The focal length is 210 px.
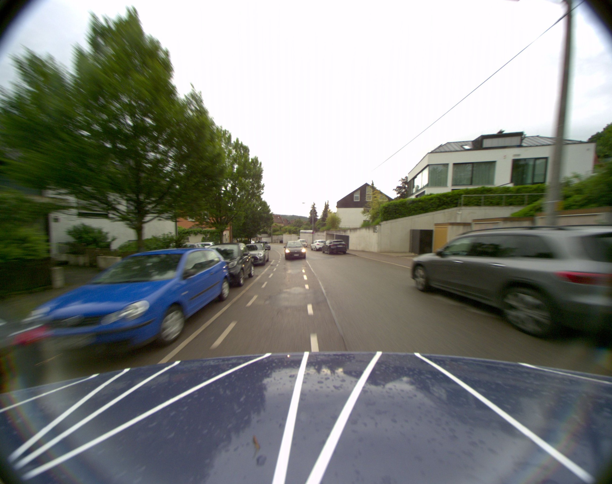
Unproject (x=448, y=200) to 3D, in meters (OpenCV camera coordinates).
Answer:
(12.45, -3.82, 18.95)

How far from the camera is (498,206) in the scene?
17394mm

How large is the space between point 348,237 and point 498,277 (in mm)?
24855

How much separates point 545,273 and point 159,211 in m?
10.1

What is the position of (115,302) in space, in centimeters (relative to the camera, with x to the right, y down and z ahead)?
(-276, 83, 310)

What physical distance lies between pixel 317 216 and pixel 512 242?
75.7 m

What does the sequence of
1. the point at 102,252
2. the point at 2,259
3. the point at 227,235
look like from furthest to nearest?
the point at 227,235 > the point at 102,252 > the point at 2,259

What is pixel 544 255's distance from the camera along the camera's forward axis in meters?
3.25

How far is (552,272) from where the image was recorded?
2.95 metres

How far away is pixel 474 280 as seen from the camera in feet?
13.7

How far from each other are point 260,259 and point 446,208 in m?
16.8

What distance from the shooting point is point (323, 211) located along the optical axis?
195ft

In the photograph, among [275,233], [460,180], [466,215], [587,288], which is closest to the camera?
[587,288]

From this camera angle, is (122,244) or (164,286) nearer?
(164,286)

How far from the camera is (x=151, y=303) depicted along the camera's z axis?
123 inches

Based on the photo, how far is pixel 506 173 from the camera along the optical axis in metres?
23.3

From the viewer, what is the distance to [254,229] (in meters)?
35.4

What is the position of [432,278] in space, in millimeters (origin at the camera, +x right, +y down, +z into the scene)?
(3187, 850, 5445)

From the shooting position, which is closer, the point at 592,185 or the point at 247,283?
the point at 247,283

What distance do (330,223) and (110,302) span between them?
3896 cm

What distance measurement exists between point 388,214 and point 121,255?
19.4 m

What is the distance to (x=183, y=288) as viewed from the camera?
3.89m

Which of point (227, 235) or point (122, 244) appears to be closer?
point (122, 244)
